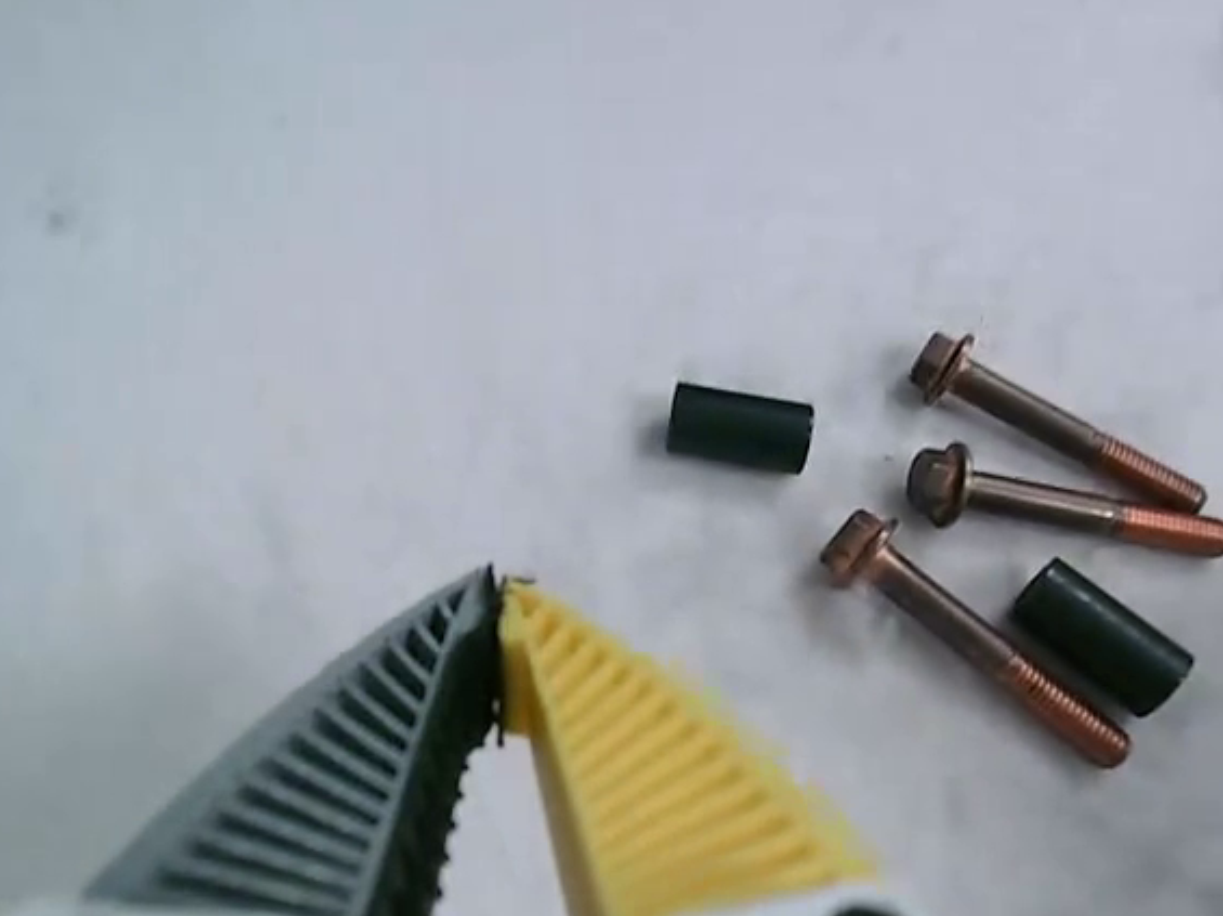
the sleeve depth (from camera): 9 inches
